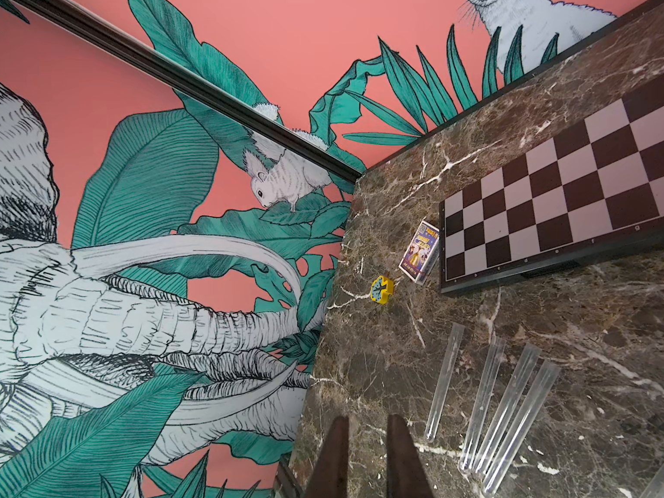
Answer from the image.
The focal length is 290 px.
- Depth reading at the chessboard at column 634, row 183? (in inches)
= 10.2
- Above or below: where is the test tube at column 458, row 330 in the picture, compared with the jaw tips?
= above
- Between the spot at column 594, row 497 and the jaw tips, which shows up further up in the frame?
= the jaw tips
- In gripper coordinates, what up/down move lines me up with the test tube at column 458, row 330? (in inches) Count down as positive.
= 6.8
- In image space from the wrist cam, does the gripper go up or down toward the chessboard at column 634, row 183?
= up
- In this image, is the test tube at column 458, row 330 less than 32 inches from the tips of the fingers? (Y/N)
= Y
